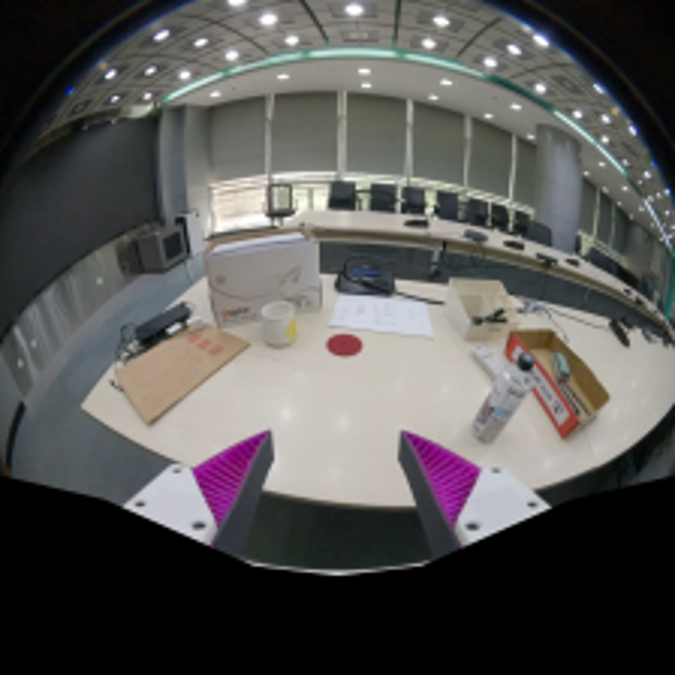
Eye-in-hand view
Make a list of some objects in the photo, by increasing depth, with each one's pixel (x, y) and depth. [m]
clear plastic bottle: [507, 393], 0.355 m
brown paper envelope: [155, 381], 0.523 m
black electronic device: [152, 329], 0.648 m
white cardboard box: [242, 275], 0.656 m
dark red round coaster: [342, 345], 0.676 m
white mug: [278, 317], 0.695 m
white open box: [465, 299], 0.738 m
white sheet of paper: [354, 311], 0.808 m
black office chair: [342, 197], 4.290 m
black office chair: [384, 197], 4.334 m
black office chair: [447, 203], 4.412 m
black office chair: [477, 212], 4.426 m
black office chair: [414, 197], 4.491 m
black office chair: [278, 206], 4.545 m
black office chair: [498, 212], 4.638 m

